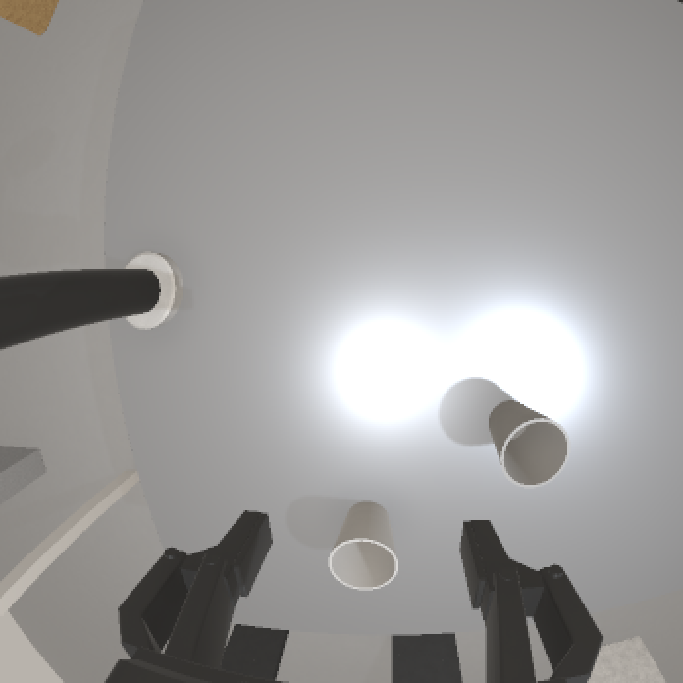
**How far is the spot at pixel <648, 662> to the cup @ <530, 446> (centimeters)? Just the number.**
266.3

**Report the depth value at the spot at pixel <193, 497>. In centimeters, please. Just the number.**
44.8

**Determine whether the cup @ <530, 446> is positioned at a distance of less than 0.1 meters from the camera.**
No.

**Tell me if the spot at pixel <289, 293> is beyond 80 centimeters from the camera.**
No.

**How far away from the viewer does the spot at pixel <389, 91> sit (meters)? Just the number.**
0.350

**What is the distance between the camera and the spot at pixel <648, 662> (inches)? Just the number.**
42.7

